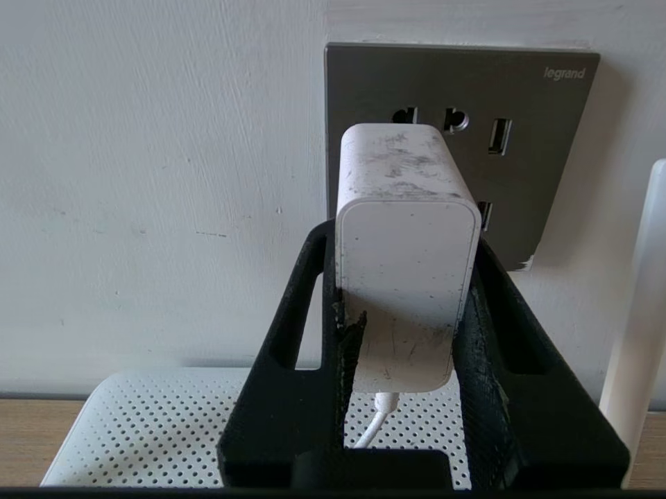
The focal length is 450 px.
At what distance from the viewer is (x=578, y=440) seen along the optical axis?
2.54 inches

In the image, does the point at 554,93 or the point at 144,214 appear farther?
the point at 144,214

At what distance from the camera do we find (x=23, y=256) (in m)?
0.20

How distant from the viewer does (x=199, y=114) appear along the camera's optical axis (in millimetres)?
164

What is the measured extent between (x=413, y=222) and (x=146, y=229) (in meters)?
0.14

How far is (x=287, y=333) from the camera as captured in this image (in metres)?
0.09

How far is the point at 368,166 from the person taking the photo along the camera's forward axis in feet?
0.33

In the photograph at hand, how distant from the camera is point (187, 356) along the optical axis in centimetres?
23.6

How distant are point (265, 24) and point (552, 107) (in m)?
0.10

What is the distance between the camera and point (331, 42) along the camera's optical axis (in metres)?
0.14

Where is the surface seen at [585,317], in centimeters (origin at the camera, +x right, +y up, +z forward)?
(12.6, -3.4, 21.5)

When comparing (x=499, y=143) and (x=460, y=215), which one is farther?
(x=499, y=143)

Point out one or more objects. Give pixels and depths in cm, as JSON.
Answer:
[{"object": "router", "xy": [153, 430], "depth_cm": 20.0}, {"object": "adapter", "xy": [405, 243], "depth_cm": 9.3}, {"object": "socket", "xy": [522, 138], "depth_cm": 15.2}]

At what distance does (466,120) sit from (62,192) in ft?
0.52

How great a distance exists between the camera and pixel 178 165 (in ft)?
0.57

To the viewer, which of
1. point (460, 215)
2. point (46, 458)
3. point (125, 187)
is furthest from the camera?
point (46, 458)

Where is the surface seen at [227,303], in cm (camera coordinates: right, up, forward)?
(-4.9, -2.6, 21.5)

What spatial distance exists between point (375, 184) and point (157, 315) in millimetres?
165
